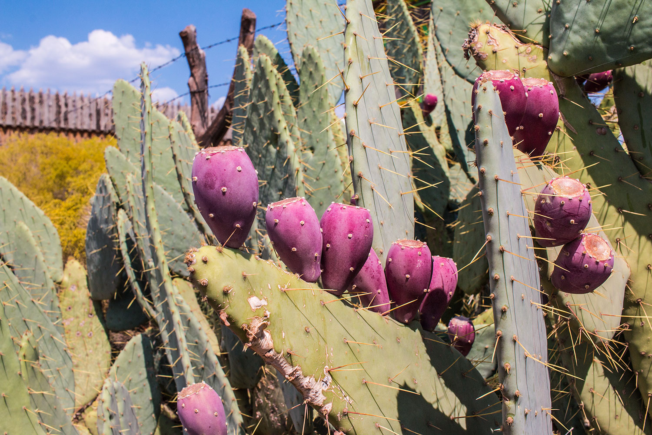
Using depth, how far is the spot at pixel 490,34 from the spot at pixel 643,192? Looks like 24.1 centimetres.
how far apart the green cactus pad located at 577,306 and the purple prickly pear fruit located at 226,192 Somewhere around 37.0 centimetres.
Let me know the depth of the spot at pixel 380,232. It's roughly 55.6 centimetres from the lens.
